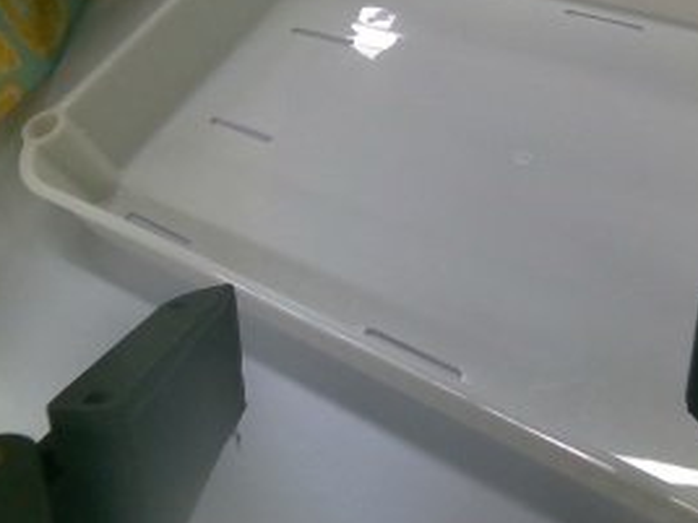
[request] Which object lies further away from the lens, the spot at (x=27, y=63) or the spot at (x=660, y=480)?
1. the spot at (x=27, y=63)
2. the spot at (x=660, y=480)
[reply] 1
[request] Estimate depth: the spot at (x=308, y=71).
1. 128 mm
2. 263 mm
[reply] 2
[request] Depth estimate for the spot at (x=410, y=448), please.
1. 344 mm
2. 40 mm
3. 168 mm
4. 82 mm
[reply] 3
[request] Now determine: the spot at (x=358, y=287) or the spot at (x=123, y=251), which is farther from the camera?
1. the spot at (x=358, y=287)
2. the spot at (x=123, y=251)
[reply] 2
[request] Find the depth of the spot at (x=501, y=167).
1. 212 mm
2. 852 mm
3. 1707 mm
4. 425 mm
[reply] 1
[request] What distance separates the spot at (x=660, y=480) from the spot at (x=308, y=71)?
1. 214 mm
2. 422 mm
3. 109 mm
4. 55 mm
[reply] 1
